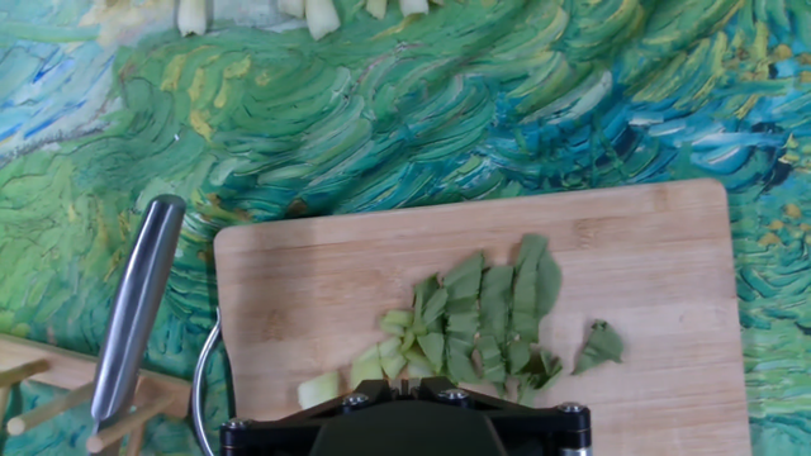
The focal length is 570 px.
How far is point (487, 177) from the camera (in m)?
0.393
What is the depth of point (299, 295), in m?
0.371
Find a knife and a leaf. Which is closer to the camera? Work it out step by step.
Knife: pixel (142, 285), depth ≈ 30.8 cm
Leaf: pixel (603, 347), depth ≈ 37.3 cm
Comparison: 30.8 < 37.3
Closer: knife
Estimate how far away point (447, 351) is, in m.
0.369
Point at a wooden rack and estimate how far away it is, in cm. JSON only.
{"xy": [34, 361], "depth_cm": 37.3}
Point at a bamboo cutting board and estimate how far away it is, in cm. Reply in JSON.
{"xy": [313, 272], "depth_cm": 37.2}
